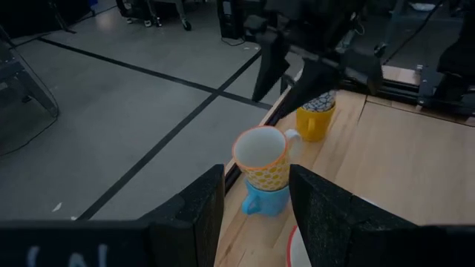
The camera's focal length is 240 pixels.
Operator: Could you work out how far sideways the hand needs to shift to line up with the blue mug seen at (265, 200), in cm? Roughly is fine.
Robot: right: 3
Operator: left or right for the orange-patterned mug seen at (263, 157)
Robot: right
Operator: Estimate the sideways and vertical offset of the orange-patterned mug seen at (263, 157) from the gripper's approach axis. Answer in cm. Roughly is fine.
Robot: right: 2, then down: 10
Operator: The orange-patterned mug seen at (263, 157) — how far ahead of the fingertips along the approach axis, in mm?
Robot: 232
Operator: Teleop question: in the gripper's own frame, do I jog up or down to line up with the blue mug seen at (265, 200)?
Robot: down
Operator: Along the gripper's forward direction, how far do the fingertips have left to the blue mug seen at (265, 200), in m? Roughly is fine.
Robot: 0.26
